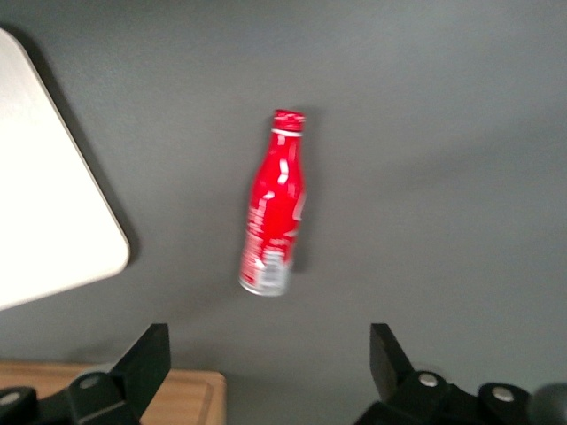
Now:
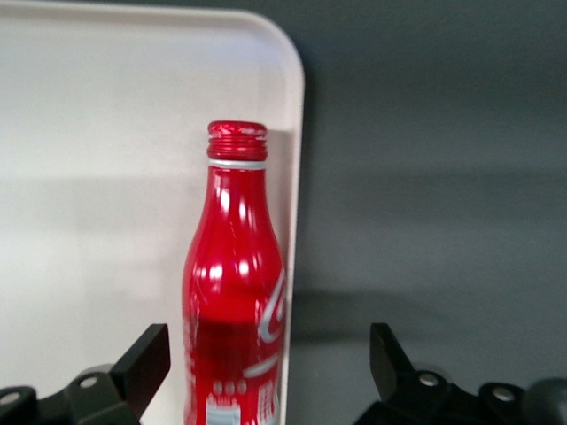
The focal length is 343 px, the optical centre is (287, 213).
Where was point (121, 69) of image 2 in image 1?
out of view
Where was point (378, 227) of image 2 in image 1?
[123, 115]
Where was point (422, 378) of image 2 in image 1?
on the gripper
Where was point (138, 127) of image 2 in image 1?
out of view
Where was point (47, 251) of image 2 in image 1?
out of view
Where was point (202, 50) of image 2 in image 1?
out of view
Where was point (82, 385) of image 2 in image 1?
on the gripper
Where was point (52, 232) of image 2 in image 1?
out of view
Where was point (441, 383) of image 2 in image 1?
on the gripper
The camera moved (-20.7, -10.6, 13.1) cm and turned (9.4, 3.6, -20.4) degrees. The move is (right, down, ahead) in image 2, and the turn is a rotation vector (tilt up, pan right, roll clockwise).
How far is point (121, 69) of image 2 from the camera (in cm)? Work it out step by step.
Match in image 1: out of view, so can't triangulate
Estimated depth ≈ 19.6 cm
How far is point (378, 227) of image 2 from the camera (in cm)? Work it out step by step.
Match in image 1: (123, 115)
Lens distortion: small
Without the rotation = (123, 115) rotated by (-9.4, -3.6, 20.4) degrees = (139, 117)
Shift in x = 139 − 378 = -239 px
Pixels from centre = 139 − 287 = -148 px
Depth = (focal length × move right − pixels from centre × move ahead) / shift = (343 × (-20.7) − (-148) × 13.1) / (-239) = (-7100.1 − (-1938.8)) / (-239) = -5161.3 / (-239) = 21.6 cm
